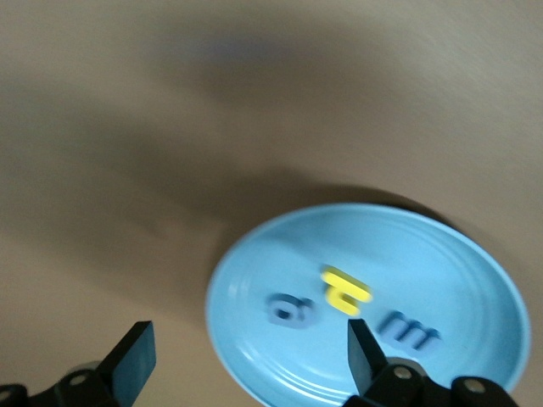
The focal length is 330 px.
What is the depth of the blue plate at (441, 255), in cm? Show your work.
Actual span ~ 18.5 cm
Edges: (206, 317), (517, 289)
Span in the image = sqrt((517 - 206)**2 + (317 - 289)**2) = 312 px
Distance = focal length * actual span / span in the image = 330 * 18.5 / 312 = 19.6 cm
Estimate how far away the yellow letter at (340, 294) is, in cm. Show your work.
Actual span ~ 2.4 cm
Edges: (334, 307), (351, 276)
Span in the image = sqrt((351 - 334)**2 + (307 - 276)**2) = 35 px
Distance = focal length * actual span / span in the image = 330 * 2.4 / 35 = 22.6 cm
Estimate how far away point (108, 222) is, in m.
0.245
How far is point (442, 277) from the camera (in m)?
0.201
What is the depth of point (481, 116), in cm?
16.5
